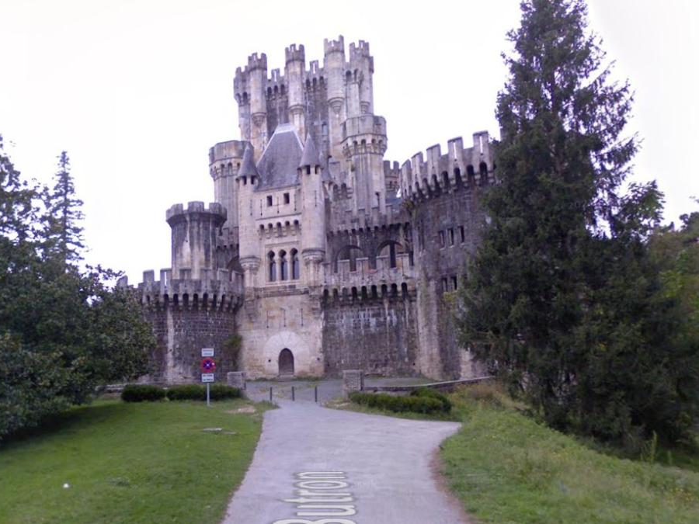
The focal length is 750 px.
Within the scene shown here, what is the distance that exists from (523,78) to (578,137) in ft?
9.46

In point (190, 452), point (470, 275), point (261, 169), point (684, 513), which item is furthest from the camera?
point (261, 169)

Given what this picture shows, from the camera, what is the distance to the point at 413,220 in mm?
42208

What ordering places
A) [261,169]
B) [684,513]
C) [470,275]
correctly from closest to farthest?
[684,513] < [470,275] < [261,169]

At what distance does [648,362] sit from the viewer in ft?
71.2

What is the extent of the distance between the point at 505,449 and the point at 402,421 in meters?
8.55

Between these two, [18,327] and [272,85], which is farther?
[272,85]

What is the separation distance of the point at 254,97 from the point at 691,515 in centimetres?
4906

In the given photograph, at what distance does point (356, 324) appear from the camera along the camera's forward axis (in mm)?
44311

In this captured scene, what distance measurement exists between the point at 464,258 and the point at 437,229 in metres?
2.74

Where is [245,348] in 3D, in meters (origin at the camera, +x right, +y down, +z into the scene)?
(-6.42, 5.39, 46.68)

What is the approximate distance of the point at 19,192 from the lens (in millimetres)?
26192

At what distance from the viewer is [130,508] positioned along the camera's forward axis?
12.0 meters

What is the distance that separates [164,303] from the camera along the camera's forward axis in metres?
45.0

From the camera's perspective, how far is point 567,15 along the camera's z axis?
2538 cm

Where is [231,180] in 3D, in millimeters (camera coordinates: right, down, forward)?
(-8265, -5734, 52920)

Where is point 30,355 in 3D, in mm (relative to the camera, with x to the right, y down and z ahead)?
(-9160, 2700, 21710)

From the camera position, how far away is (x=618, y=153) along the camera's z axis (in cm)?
2414

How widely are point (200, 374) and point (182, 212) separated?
11142mm

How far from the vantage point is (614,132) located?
24394 millimetres

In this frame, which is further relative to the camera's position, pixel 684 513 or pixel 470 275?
pixel 470 275

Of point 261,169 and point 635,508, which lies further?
point 261,169

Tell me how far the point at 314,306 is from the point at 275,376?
16.2 ft
